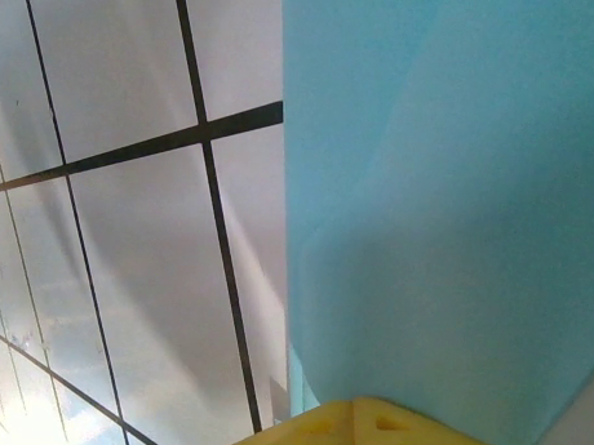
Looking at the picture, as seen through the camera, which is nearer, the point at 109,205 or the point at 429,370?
the point at 429,370

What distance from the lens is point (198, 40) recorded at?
0.361ft

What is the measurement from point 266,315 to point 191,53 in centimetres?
5.9

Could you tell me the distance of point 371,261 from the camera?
84 mm

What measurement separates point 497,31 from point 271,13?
0.044m

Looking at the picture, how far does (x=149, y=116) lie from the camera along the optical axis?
134mm

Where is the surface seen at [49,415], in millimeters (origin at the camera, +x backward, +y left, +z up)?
(-305, 144, -113)

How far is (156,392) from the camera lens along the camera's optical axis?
0.554 ft

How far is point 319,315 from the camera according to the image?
97mm

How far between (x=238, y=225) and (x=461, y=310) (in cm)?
5.6

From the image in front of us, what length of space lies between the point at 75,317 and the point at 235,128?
0.153 metres

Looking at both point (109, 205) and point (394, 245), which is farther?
point (109, 205)

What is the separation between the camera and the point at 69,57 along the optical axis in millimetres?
168

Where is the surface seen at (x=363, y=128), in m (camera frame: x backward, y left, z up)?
(-0.079, -0.010, 0.015)

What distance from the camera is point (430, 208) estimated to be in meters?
0.072

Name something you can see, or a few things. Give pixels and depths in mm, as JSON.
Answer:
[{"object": "layered paper", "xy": [510, 183], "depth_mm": 62}]

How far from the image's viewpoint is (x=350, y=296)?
89 mm

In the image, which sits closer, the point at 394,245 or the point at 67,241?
the point at 394,245
